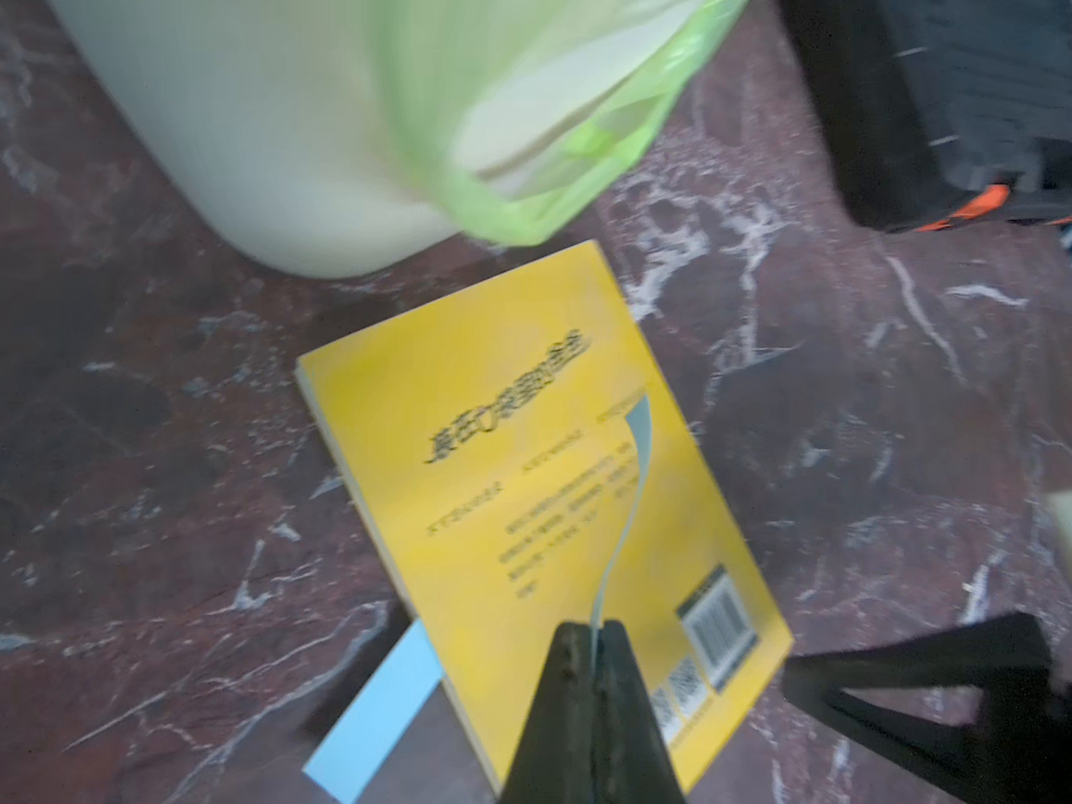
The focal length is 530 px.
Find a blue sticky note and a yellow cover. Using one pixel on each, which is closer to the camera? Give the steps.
Blue sticky note: at (350, 754), depth ≈ 17.2 cm
Yellow cover: at (470, 402), depth ≈ 21.1 cm
Depths: 17.2 < 21.1
Closer to the camera: blue sticky note
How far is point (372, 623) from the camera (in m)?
0.19
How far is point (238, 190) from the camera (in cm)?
15.6
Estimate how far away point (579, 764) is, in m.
0.06
